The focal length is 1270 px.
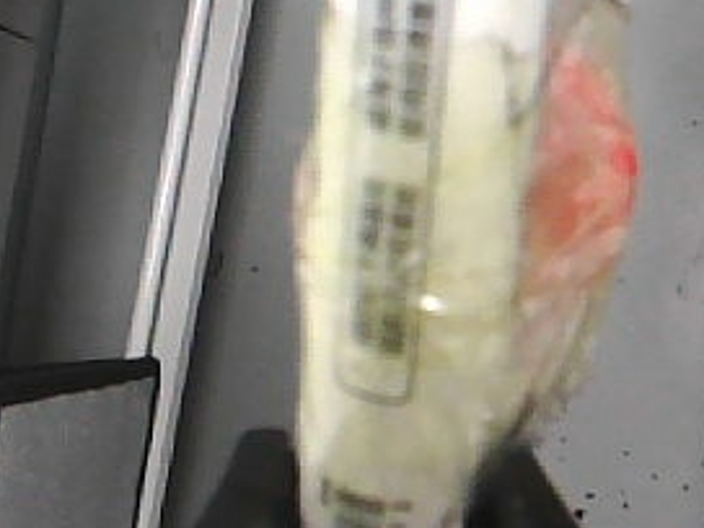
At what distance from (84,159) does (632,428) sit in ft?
1.651

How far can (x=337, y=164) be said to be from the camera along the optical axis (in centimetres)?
8.6

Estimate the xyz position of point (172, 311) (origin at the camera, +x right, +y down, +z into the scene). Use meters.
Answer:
(-0.093, 0.024, 0.669)

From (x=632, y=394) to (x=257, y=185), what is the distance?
0.353 metres

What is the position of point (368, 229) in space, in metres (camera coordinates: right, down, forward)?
(0.001, -0.002, 0.086)

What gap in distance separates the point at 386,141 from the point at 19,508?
0.461 m

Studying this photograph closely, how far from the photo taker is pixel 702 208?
1.013 m

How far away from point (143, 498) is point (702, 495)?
1.692 feet

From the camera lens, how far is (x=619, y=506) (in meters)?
1.022

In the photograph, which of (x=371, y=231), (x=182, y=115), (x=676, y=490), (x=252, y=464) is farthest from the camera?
(x=676, y=490)

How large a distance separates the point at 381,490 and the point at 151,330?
0.571 m

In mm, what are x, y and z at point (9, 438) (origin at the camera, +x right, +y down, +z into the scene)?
(-129, 65, 493)

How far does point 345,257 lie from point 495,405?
17 mm

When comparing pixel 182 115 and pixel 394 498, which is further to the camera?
pixel 182 115

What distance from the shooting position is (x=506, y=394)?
9.6 centimetres

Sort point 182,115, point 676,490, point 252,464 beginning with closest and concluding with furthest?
point 252,464 → point 182,115 → point 676,490

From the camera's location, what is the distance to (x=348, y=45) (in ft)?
0.268

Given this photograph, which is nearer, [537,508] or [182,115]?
[537,508]

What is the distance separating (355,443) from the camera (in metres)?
0.093

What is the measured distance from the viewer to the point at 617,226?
0.347ft

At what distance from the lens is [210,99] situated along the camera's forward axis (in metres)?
0.670

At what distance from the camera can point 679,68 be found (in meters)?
1.019
